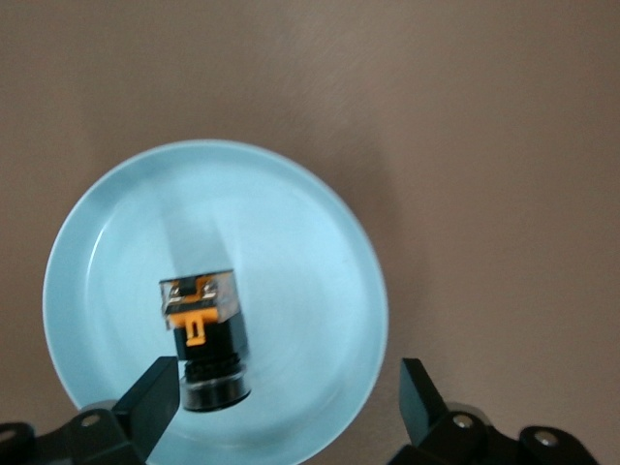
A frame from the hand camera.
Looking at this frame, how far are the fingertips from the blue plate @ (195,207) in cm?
approximately 10.5 cm
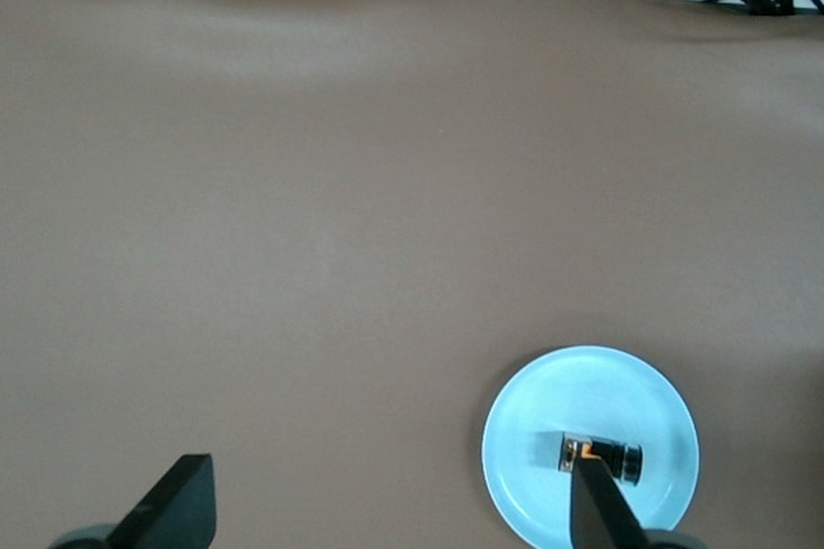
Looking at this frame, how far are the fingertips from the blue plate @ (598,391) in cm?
approximately 41.4 cm
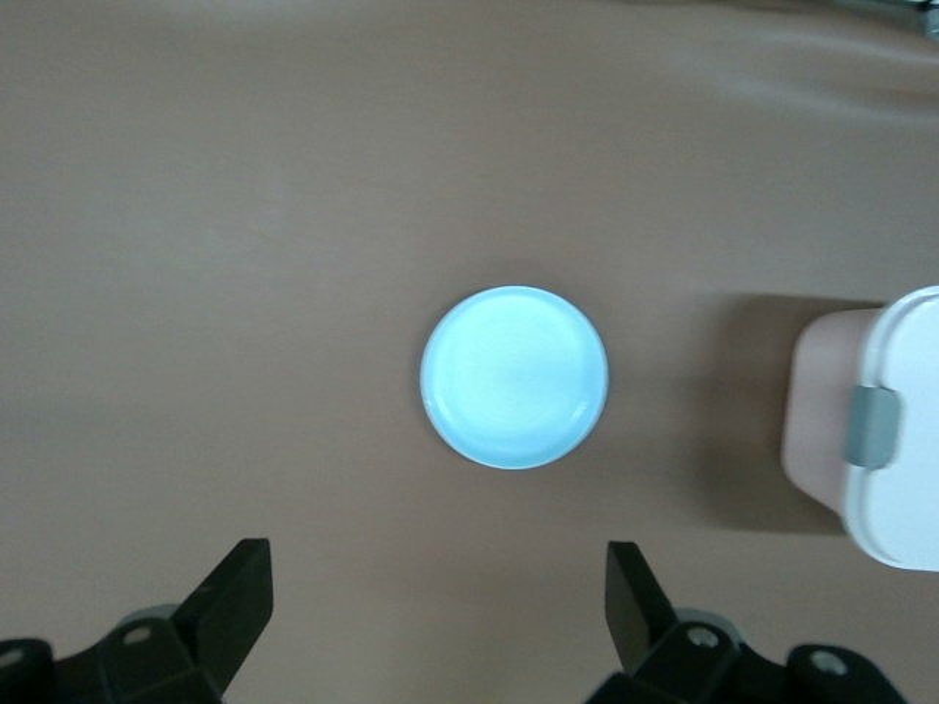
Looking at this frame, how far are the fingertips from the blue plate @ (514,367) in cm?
approximately 42.9 cm
